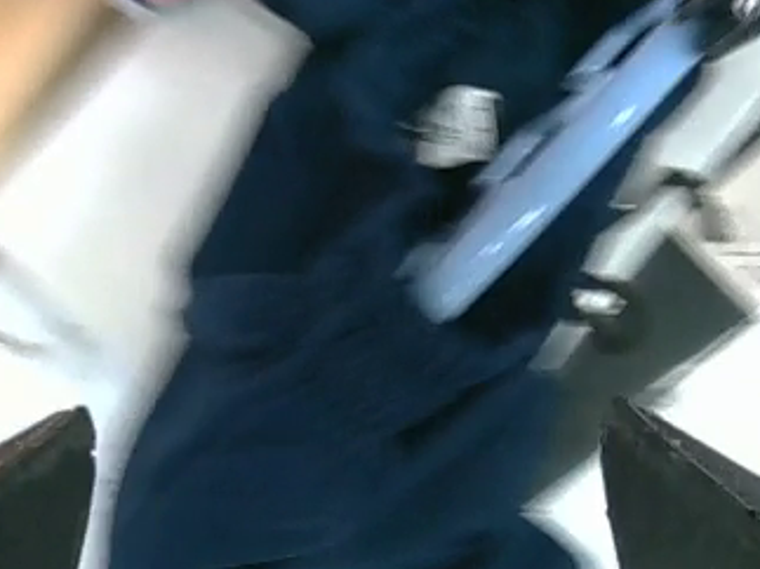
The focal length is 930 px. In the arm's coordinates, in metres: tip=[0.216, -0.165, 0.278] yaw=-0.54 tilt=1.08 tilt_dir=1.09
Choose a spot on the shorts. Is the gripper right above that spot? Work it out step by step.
Shorts: pixel (344, 426)
Where the gripper would land: (380, 445)
Error right in the picture ≈ -0.008 m
Error up in the picture ≈ 0.003 m
Picture right, in the arm's axes = (cos(yaw), sin(yaw)) = (cos(-0.54), sin(-0.54)) = (0.858, -0.514)
Picture up, in the arm's axes = (-sin(yaw), cos(yaw)) = (0.514, 0.858)
Move = error right × picture right + error up × picture up = -0.008 × (0.858, -0.514) + 0.003 × (0.514, 0.858) = (-0.005, 0.007) m
Goal = tip + move = (0.216, -0.165) + (-0.005, 0.007) = (0.211, -0.158) m
Length of the move = √((-0.005)² + 0.007²) = 0.009 m
Lined up (within 0.02 m)? 0.009 < 0.02, so yes
